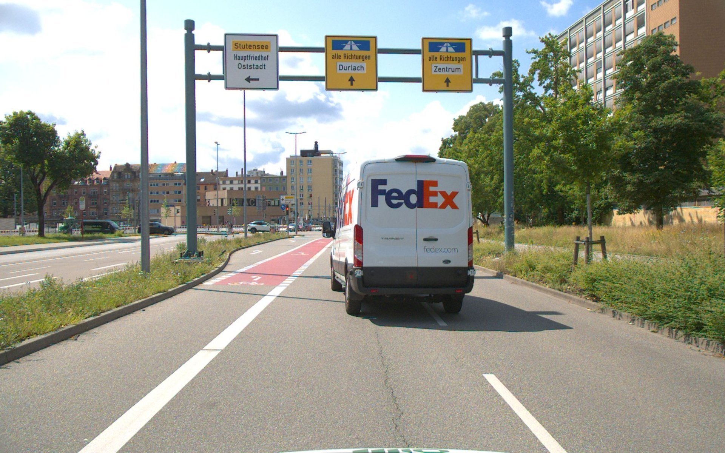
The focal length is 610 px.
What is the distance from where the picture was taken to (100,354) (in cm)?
694

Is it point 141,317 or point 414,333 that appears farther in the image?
point 141,317

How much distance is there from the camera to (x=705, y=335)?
305 inches

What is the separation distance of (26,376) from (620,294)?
8.81m

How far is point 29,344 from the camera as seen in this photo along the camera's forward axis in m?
6.95

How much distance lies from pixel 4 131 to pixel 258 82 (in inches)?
1758

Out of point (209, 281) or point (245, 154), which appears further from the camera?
point (245, 154)

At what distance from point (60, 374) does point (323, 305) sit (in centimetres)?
580

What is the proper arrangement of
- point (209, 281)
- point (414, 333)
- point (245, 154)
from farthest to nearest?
point (245, 154), point (209, 281), point (414, 333)

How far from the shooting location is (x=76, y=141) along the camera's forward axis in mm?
56199

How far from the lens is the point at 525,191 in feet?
161

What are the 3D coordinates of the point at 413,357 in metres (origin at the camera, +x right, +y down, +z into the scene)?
(0.53, 1.51, 7.19)

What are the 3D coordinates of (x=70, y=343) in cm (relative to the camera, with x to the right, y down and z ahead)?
(-369, 143, 755)

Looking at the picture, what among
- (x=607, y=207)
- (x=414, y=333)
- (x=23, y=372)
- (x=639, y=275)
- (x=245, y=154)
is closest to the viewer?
(x=23, y=372)

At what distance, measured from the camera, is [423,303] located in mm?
10363

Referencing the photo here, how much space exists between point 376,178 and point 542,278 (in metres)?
7.97

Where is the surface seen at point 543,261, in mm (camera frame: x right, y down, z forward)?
(4383, 916, 15279)

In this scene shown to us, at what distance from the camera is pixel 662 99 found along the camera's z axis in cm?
3315

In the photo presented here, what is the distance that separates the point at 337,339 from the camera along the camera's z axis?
26.8 feet

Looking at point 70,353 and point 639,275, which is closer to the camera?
point 70,353

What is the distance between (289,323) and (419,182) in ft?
9.48

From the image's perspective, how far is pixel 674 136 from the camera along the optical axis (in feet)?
116

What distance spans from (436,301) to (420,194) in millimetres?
2027
